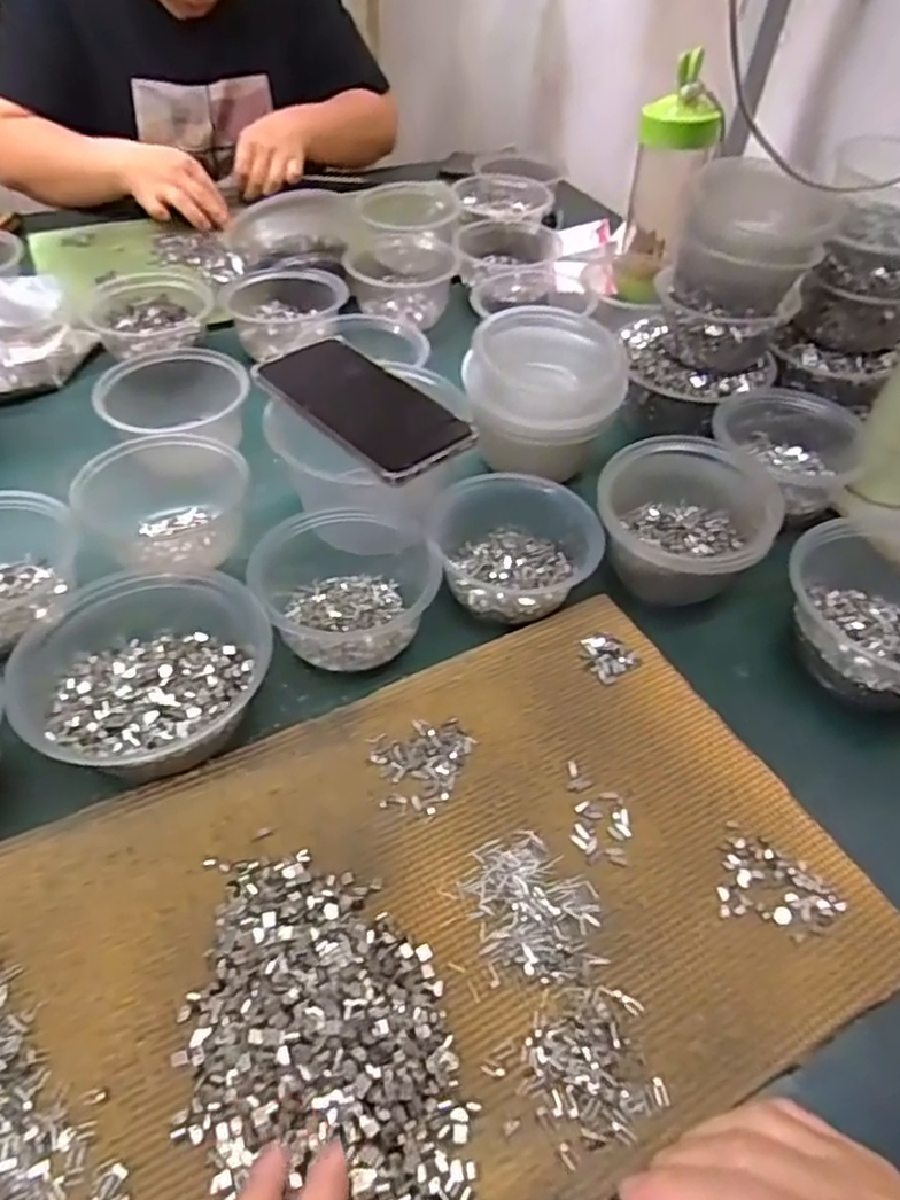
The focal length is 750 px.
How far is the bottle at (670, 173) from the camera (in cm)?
76.1
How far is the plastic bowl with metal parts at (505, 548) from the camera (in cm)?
51.3
